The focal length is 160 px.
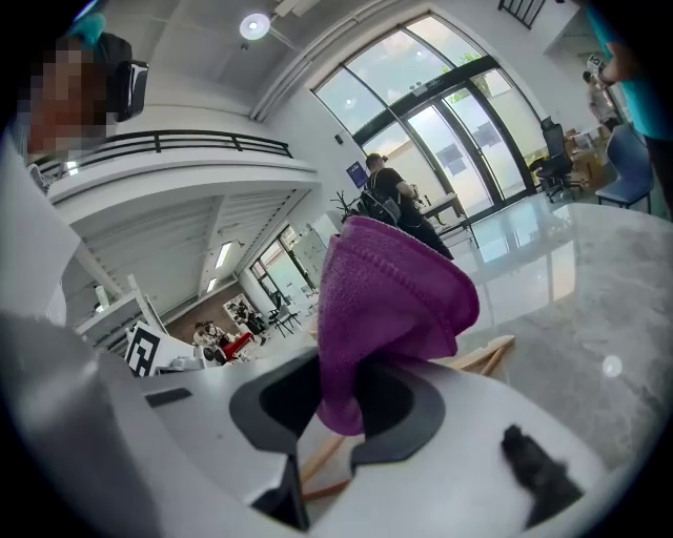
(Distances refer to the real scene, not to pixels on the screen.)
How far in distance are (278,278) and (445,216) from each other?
17.136 ft

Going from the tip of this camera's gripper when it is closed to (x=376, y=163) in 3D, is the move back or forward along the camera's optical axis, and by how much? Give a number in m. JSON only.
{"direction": "forward", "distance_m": 1.379}

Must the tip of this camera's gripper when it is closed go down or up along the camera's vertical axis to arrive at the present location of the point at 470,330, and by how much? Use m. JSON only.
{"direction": "down", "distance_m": 0.068}

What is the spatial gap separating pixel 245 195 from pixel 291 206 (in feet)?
4.389

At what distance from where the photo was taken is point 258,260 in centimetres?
544.5

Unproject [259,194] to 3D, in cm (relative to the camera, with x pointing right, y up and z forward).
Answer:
(-158.9, 144.1, 277.2)

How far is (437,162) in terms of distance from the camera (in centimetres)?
236.6

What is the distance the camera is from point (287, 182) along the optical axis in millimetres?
2537

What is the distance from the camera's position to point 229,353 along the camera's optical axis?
283.8 cm

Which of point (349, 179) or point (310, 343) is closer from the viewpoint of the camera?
point (310, 343)

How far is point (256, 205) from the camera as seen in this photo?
3.048 m

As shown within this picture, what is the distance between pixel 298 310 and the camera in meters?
4.773

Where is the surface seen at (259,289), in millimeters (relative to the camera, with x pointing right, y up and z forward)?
(-3052, -818, 5605)

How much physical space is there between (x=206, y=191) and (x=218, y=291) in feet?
16.497

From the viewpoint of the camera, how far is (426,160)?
243.6cm

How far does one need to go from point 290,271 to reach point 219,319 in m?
3.278

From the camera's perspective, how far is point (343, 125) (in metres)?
2.734

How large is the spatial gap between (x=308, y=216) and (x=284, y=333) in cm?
323.9

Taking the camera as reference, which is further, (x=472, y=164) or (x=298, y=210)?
(x=298, y=210)

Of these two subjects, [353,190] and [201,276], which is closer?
[353,190]

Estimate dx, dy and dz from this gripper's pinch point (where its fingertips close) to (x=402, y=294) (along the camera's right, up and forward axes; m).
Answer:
(0.038, 0.040, -0.030)

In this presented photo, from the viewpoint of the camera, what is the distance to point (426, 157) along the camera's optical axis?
240.5cm

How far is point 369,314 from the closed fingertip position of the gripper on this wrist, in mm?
47

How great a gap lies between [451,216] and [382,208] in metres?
2.238

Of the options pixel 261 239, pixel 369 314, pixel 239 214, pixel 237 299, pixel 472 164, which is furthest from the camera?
pixel 237 299

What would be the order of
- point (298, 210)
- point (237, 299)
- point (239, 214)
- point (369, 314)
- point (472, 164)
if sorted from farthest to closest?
point (237, 299) → point (298, 210) → point (239, 214) → point (472, 164) → point (369, 314)

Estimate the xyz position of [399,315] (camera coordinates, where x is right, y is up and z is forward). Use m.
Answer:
(0.030, -0.025, 0.077)
